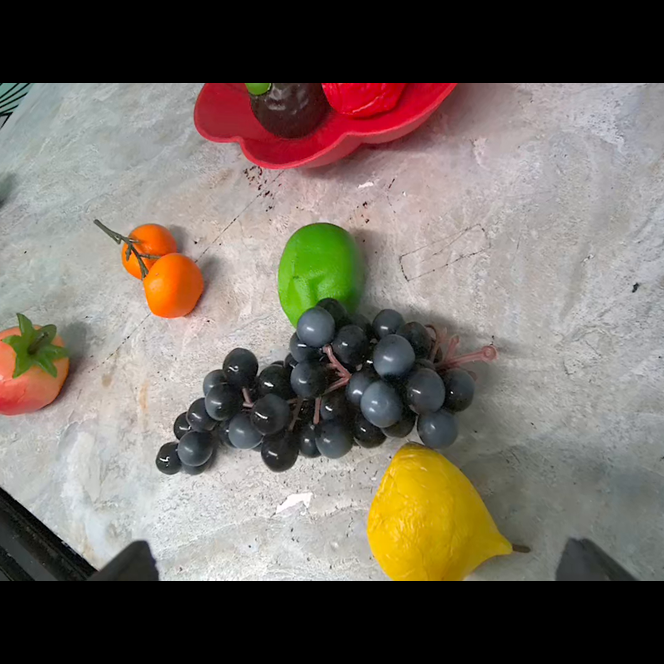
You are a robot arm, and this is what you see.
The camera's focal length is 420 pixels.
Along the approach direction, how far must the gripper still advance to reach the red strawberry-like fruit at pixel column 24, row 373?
Approx. 7.4 inches
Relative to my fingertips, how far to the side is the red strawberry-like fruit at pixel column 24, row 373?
Left 9.0 inches
